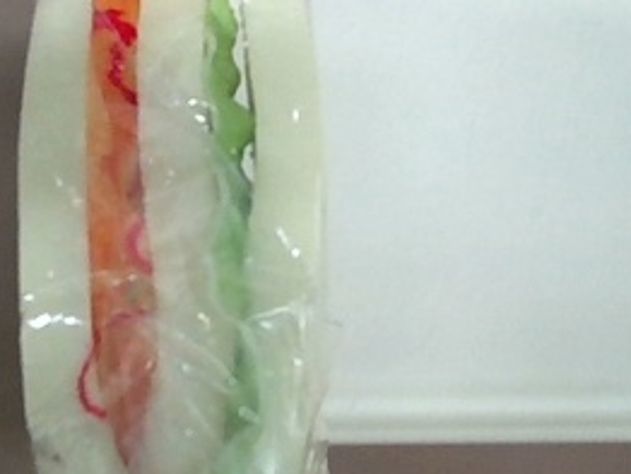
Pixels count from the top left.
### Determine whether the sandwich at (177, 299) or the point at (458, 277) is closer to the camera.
The sandwich at (177, 299) is closer.

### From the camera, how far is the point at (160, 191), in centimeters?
About 15.0 centimeters.

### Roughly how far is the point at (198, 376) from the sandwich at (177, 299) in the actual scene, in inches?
Best guess: 0.5 inches.

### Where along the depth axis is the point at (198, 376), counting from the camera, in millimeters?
Maybe 138 millimeters.

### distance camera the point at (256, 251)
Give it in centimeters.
15.1 centimeters, roughly.

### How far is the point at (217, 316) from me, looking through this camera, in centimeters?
Depth: 14.2 centimeters.

